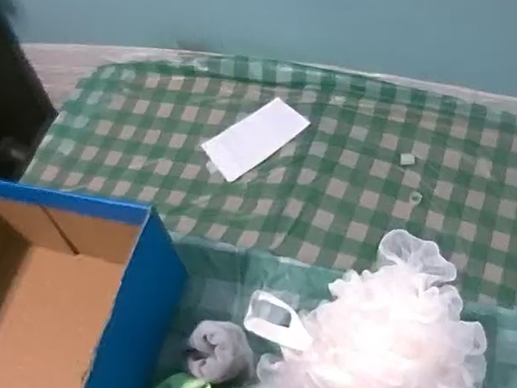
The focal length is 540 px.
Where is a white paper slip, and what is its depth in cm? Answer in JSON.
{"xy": [268, 128], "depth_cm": 101.1}
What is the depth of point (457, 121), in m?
0.974
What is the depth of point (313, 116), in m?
1.004
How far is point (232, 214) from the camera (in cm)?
93.0
